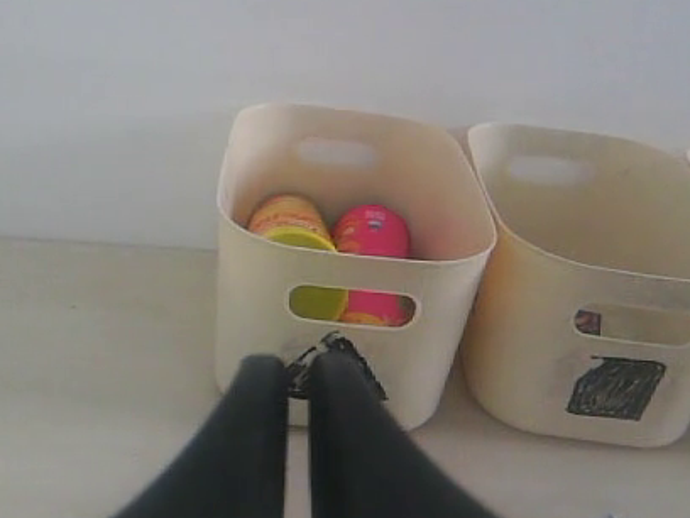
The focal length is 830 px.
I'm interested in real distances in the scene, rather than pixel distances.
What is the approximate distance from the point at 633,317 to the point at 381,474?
1.591 ft

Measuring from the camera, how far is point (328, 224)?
0.733m

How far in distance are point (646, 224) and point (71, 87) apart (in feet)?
1.586

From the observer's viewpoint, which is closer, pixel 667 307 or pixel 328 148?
pixel 667 307

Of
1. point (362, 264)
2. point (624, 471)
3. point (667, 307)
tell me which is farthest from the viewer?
point (624, 471)

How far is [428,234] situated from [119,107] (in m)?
0.271

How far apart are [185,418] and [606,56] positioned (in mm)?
442

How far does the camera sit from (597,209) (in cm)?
75.2

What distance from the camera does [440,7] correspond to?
650 mm

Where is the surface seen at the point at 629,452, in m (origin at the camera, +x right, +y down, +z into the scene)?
(0.194, 0.132, 0.591)

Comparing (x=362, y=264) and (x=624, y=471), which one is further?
(x=624, y=471)

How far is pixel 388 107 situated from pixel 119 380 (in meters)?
0.310

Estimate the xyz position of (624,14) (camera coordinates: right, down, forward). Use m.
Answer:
(0.222, -0.195, 0.670)

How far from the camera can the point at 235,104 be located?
2.207ft

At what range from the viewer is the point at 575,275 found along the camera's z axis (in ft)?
1.684

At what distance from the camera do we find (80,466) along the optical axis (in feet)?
1.640

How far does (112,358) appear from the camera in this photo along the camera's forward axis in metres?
0.591

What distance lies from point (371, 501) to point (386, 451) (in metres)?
0.011

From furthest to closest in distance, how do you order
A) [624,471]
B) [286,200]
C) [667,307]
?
[286,200] → [624,471] → [667,307]

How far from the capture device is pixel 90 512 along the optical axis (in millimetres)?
472

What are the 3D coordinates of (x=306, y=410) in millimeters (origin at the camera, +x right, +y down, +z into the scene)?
(-5, 20, 110)

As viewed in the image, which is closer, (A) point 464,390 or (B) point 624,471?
(B) point 624,471

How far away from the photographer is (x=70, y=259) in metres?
0.693
